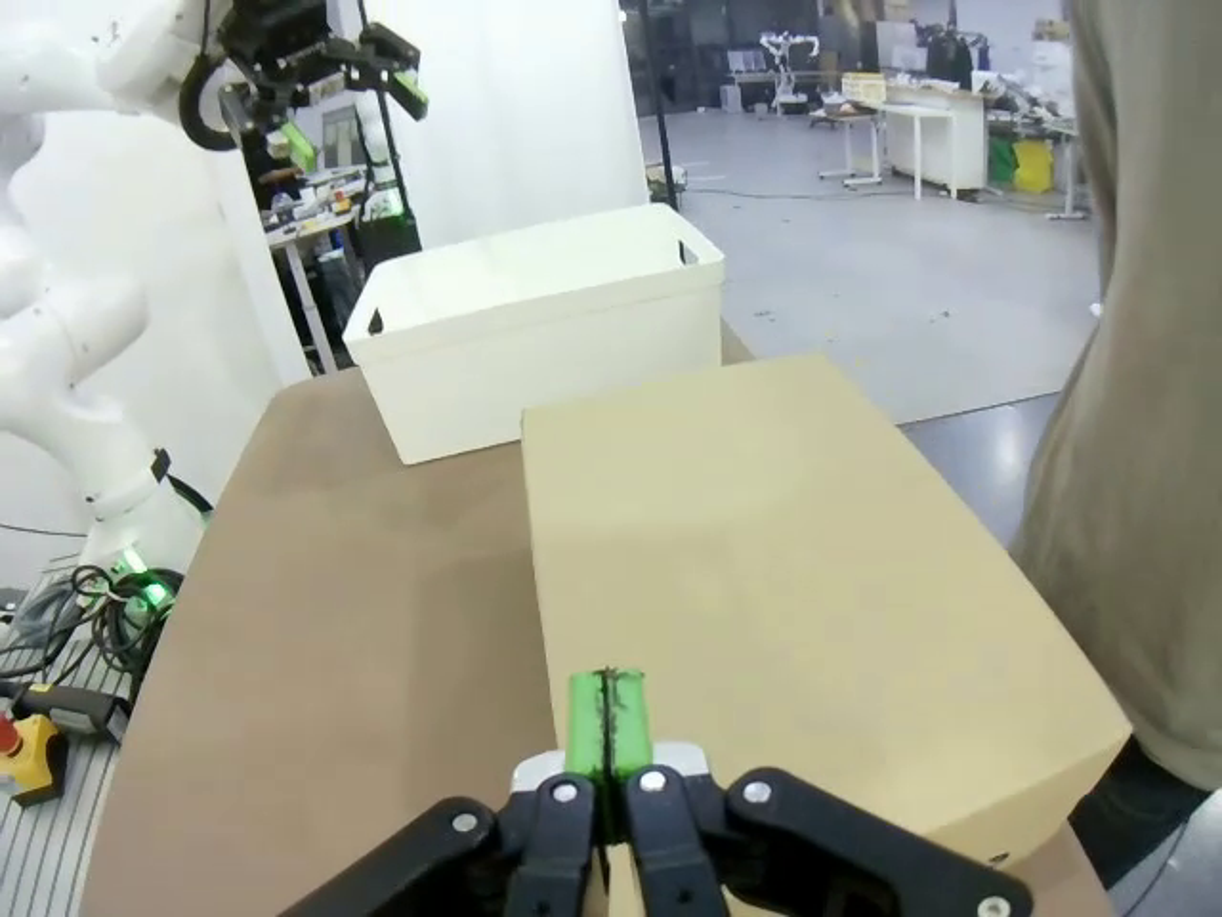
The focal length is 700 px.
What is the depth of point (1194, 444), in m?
0.295
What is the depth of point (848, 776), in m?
0.221
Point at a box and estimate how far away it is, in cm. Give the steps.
Pixel: (472, 333)
Edge pixels: (363, 370), (720, 287)
Apparent size = √((720 - 363)² + (370 - 287)²) = 367 px
Actual size ≈ 33.0 cm
Depth = focal length · actual size / apparent size = 700 · 33.0 / 367 = 62.9 cm
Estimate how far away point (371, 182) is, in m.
2.601
